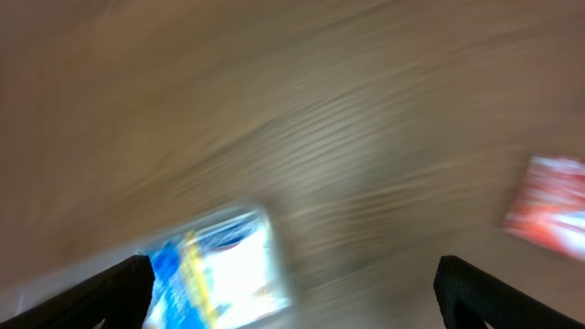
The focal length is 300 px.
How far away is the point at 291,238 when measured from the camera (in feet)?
1.172

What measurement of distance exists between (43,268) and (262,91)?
1.278 ft

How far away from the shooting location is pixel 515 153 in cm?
32.5

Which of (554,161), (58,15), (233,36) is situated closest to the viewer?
(554,161)

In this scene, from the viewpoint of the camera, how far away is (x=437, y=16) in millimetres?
351

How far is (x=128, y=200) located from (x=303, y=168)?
0.240 meters

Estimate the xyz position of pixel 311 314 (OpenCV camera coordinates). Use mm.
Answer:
(25, 178, 346)

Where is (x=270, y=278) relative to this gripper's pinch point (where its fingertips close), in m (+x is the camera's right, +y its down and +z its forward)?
(-0.023, 0.102, 0.257)

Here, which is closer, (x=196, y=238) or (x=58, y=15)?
(x=196, y=238)

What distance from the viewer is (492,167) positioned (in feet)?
1.074

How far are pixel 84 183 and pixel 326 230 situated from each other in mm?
339

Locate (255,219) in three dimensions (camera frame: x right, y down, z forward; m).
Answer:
(-0.042, 0.070, 0.366)

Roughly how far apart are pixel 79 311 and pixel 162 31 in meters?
0.427

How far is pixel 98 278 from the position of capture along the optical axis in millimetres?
75

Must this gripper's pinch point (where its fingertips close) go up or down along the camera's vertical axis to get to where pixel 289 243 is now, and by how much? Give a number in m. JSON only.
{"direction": "down", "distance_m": 0.062}

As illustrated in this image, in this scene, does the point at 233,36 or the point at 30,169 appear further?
the point at 30,169

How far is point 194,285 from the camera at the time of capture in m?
0.337

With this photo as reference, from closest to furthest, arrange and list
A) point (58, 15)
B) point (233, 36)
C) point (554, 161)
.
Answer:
1. point (554, 161)
2. point (233, 36)
3. point (58, 15)

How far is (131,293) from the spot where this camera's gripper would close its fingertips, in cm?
4.7

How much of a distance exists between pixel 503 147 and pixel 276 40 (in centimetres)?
29.6

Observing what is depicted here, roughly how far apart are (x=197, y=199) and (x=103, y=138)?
0.166 meters

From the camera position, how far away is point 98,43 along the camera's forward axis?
42.5 centimetres

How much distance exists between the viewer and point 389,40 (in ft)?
1.174

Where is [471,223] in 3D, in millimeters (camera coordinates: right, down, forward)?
(201, 67, 326)

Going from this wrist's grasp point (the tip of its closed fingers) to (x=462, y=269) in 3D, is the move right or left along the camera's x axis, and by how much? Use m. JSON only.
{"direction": "right", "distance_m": 0.047}

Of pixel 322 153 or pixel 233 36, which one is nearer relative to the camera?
pixel 322 153

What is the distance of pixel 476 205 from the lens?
1.073 feet
